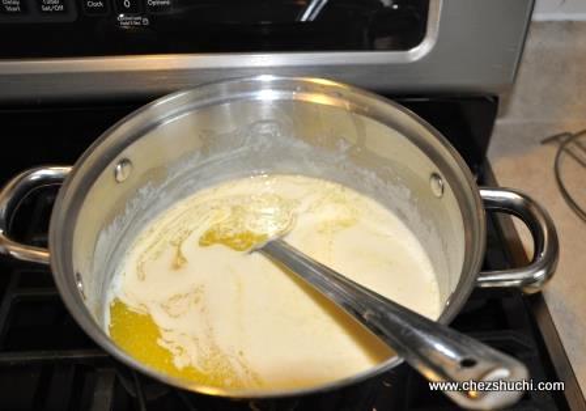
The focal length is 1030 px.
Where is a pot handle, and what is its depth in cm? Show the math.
Location: (538, 233)
Opposite edges: (514, 190), (533, 292)
Span in pixels = √((533 - 514)² + (292 - 190)²) = 104 px
True span ≈ 6.0 cm
Distance = focal length × true span / span in pixels = 1030 × 6.0 / 104 = 59.4 cm
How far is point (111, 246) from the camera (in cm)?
74.0
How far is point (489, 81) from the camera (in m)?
0.710
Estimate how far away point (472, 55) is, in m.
0.695
